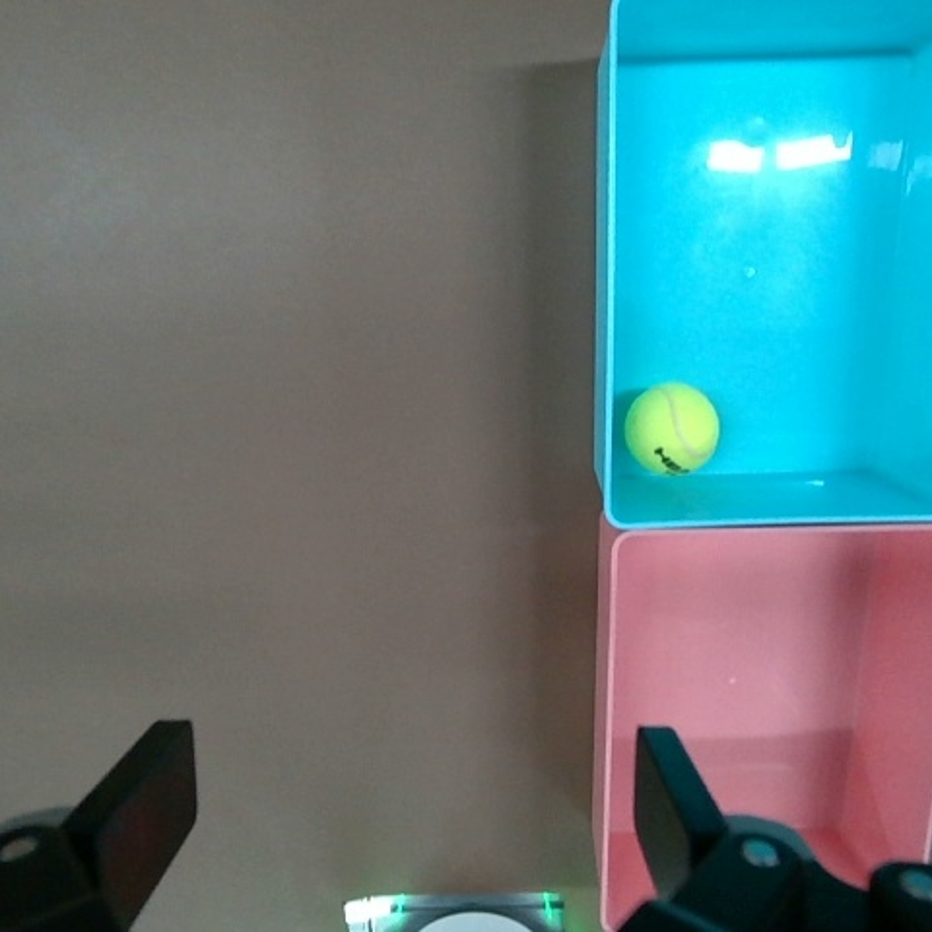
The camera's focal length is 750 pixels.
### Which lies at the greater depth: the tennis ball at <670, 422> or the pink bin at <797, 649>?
the pink bin

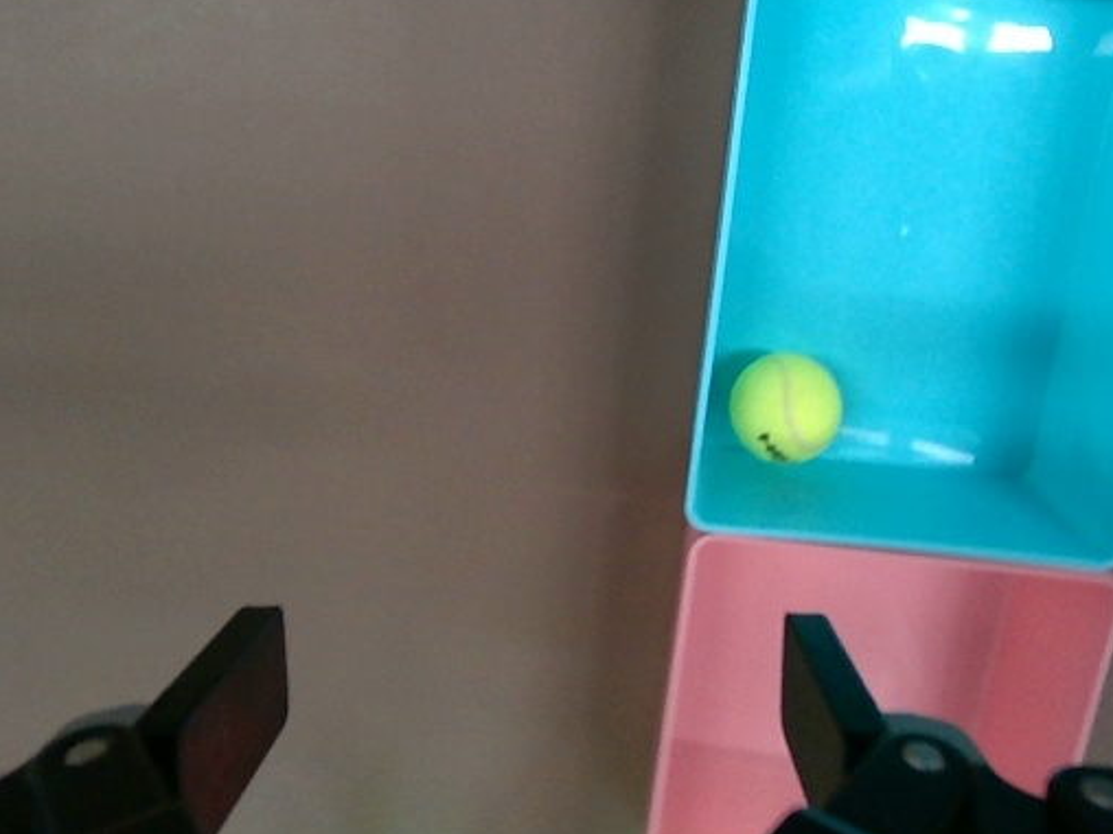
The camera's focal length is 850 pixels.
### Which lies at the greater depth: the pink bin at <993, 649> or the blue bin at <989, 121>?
the pink bin

